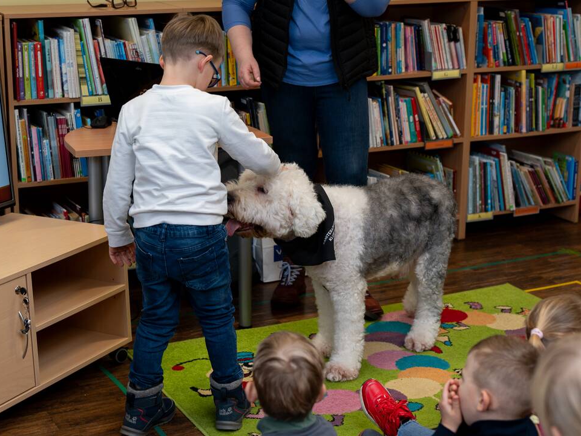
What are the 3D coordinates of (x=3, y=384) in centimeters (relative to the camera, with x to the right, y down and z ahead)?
(-88, 51, 232)

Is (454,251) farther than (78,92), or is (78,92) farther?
(454,251)

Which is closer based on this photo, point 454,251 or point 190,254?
point 190,254

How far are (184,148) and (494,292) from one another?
1904 mm

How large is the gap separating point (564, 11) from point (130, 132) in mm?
3103

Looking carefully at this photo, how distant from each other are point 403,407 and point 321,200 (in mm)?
693

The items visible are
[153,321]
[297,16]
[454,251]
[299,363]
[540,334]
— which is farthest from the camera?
[454,251]

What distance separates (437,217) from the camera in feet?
9.03

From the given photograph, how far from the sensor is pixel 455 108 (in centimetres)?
423

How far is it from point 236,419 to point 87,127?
136 cm

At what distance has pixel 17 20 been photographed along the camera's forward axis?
3385 millimetres

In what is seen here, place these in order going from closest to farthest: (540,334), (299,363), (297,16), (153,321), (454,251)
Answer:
1. (299,363)
2. (540,334)
3. (153,321)
4. (297,16)
5. (454,251)

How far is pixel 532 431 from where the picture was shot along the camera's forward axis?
1614mm

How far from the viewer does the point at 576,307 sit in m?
1.98

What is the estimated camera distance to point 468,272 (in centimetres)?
374

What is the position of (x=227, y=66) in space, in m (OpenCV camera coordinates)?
(-0.30, -0.72, 3.59)

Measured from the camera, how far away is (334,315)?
2653mm

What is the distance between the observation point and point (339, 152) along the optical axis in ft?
9.58

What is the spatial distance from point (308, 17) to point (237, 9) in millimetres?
282

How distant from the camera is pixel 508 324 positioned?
121 inches

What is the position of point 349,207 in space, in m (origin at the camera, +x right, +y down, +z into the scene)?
(0.20, -0.04, 2.56)

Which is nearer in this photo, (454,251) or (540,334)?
(540,334)

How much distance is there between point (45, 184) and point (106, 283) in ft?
2.72
